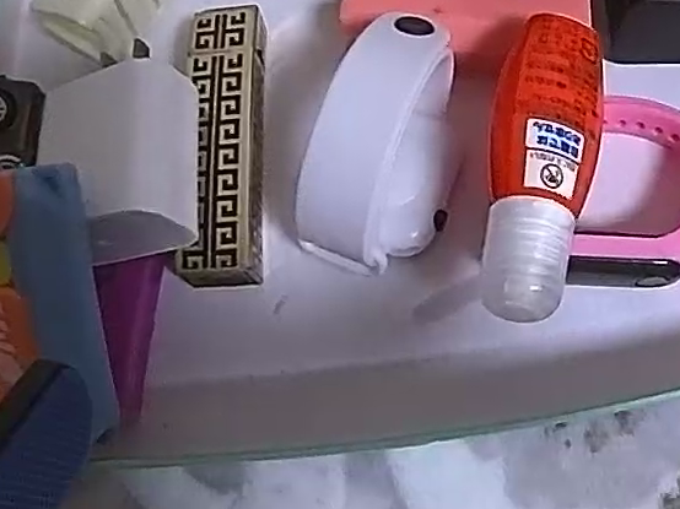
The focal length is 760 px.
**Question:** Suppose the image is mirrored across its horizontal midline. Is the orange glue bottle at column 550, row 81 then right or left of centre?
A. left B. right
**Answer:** B

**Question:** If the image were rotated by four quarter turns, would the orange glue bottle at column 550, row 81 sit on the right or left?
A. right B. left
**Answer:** A

